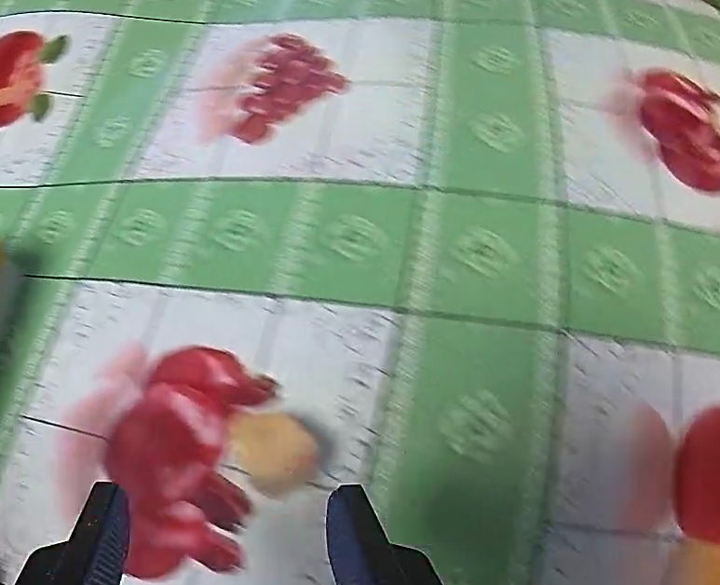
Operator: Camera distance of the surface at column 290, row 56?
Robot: 29.9 centimetres from the camera.
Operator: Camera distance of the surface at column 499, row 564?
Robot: 16.0 centimetres from the camera.
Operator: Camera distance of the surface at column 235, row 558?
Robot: 16.6 centimetres from the camera.
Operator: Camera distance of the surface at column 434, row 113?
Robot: 26.1 centimetres from the camera.
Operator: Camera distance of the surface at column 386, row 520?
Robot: 17.1 centimetres from the camera.
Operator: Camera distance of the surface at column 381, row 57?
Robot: 28.9 centimetres from the camera.
